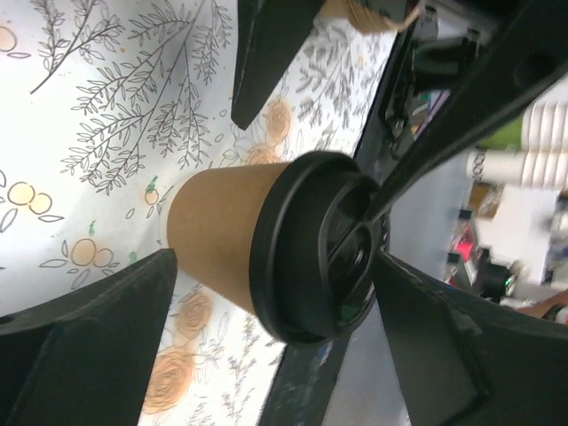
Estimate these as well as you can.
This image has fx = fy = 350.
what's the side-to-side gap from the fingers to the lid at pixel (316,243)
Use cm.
1.5 right
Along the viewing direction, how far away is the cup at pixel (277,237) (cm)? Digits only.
12.8
